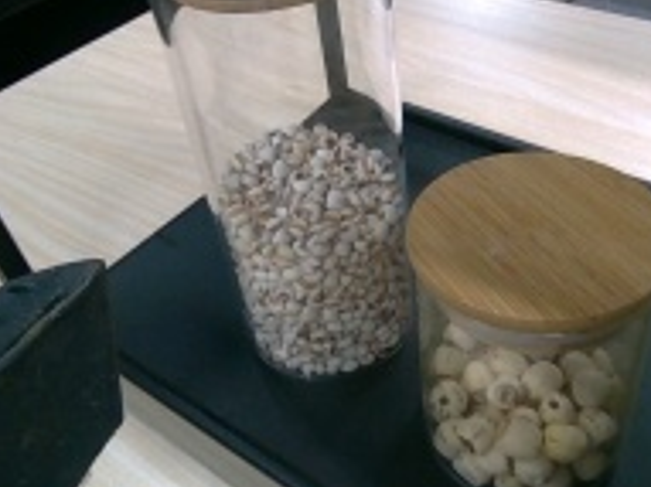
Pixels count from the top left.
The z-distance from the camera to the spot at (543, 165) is 20 cm.
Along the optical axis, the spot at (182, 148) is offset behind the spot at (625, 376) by 21 cm.
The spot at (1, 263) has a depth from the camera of 27 cm.
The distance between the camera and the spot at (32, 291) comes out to 8 cm.
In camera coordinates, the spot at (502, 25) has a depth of 46 cm.
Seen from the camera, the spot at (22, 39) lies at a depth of 62 cm.
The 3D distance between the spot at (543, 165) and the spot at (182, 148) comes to 24 cm.
